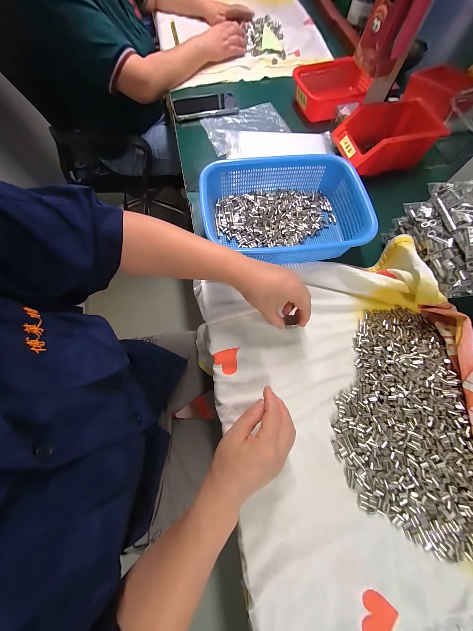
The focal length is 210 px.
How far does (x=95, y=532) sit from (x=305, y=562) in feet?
0.841

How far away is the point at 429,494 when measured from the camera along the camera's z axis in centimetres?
27.6

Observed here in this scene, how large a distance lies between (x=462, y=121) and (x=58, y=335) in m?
0.935

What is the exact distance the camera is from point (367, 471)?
28.8 cm

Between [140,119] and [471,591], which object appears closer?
[471,591]

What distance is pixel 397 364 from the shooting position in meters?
0.325

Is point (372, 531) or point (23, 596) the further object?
point (372, 531)

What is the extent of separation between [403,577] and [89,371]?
0.448 meters

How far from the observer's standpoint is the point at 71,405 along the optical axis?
19.1 centimetres

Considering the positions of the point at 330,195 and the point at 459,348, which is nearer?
the point at 459,348

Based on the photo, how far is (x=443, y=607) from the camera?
0.249m

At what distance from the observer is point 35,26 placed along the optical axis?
49.8 cm

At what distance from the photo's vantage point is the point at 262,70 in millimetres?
623

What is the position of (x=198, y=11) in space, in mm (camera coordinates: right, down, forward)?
(-130, -1034, 707)

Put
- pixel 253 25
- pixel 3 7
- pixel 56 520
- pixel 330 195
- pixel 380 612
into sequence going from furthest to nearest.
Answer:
pixel 253 25, pixel 3 7, pixel 330 195, pixel 380 612, pixel 56 520

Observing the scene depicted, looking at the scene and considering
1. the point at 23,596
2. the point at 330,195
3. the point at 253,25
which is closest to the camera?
the point at 23,596

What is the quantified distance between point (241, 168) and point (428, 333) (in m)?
0.443

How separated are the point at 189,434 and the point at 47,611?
354 millimetres

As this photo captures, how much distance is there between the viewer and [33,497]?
6.16 inches

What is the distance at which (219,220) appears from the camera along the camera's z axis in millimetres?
414

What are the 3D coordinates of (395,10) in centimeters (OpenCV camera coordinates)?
(25.8, -49.4, 33.6)

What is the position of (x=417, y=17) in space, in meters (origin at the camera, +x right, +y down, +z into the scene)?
(0.280, -0.461, 0.321)

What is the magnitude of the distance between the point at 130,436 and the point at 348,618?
0.337 metres
